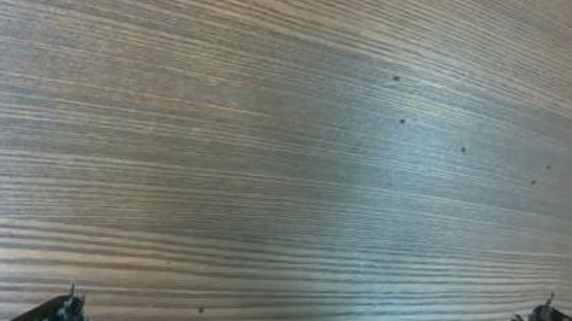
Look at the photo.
Q: Report the point-to-point distance between the surface at x=197, y=67 and the surface at x=265, y=216. Measure in centimetres.
A: 9.5 centimetres
Q: Report the point-to-point distance between the surface at x=366, y=310 and the surface at x=457, y=235. Measure in centimetres.
A: 8.9 centimetres
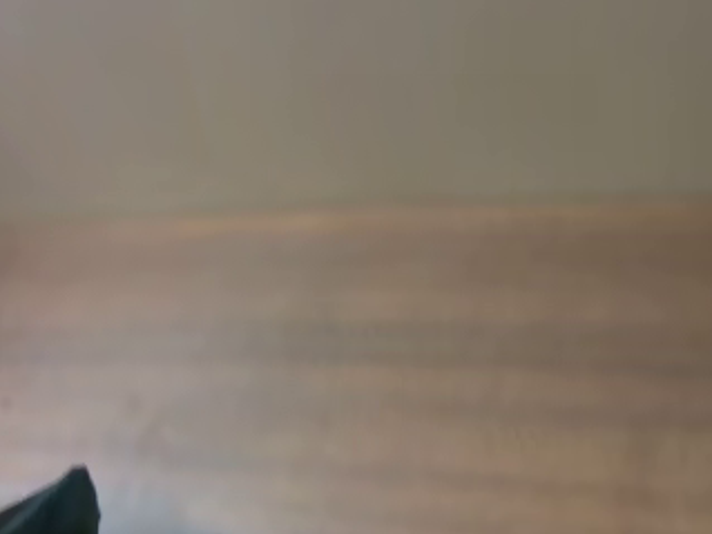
Q: Report the point-to-point distance between the surface at x=324, y=501 and the surface at x=25, y=398. Measure in centimetres.
A: 30.2 centimetres
Q: Report the point-to-point distance between the surface at x=356, y=170 and the surface at x=246, y=474. Measure in centimetres.
A: 34.7 centimetres
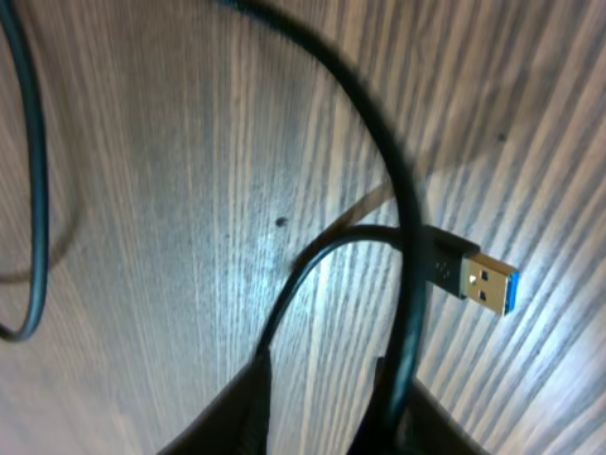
Q: Report the point-to-point distance between the surface at x=538, y=226 and the surface at x=149, y=309. Measure in centimetres.
A: 17.5 centimetres
Q: Report the point-to-point distance between the surface at x=537, y=188 and the surface at x=277, y=58. Measure in centimetres.
A: 8.9 centimetres
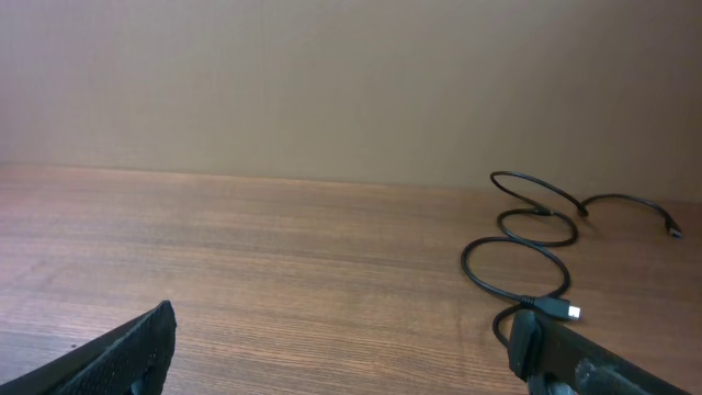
Q: Report the point-to-point distance between the surface at x=533, y=202 and the surface at x=30, y=51. Measure in centimetres.
A: 88.7 centimetres
Q: Report the point-to-point distance between the surface at x=182, y=126 and the surface at x=434, y=51. Measure in centimetres.
A: 44.8 centimetres
